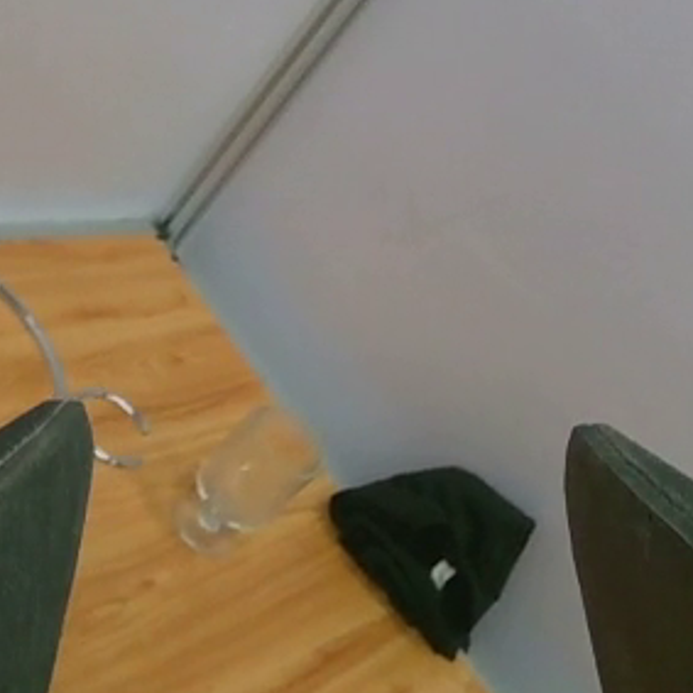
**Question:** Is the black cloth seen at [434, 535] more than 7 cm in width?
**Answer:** yep

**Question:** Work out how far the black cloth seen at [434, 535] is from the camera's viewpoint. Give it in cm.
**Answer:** 89.1 cm

